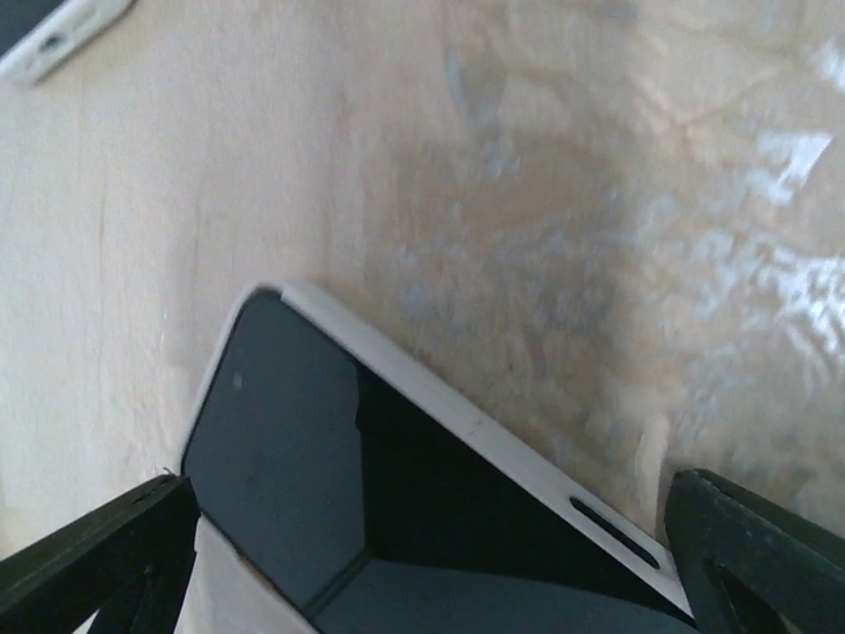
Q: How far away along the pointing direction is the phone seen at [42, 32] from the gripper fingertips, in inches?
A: ~3.8 in
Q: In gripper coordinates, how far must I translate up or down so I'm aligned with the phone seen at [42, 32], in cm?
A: Up: 8.3 cm
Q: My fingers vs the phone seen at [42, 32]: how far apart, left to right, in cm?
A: Left: 11.3 cm
